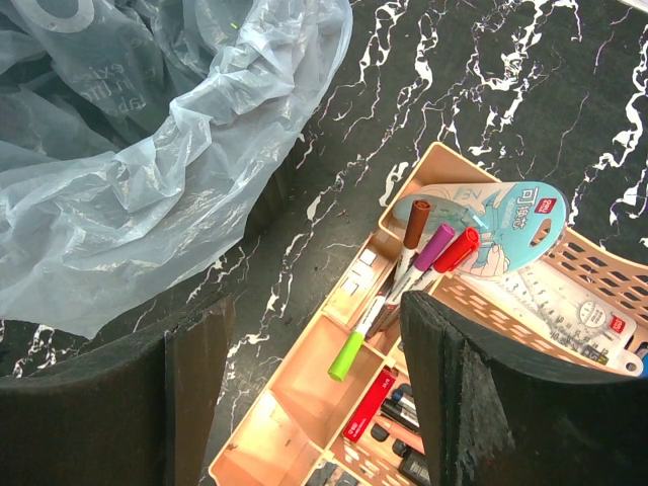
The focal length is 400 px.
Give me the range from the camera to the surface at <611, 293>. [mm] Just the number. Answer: 356
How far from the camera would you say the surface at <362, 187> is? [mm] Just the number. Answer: 403
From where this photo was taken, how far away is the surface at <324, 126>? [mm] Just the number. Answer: 412
